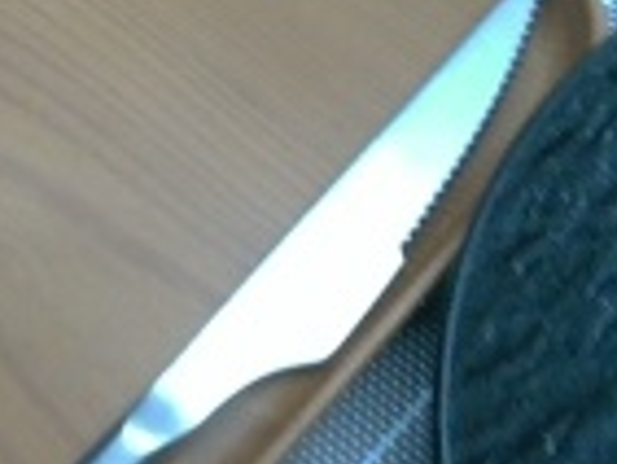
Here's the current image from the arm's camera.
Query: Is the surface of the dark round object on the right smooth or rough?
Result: Rough
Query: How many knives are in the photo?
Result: There is one knife.
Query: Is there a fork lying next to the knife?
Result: No, there is no fork in view.
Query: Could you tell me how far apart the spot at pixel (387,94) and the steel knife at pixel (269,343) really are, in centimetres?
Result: Around 6.1 centimetres
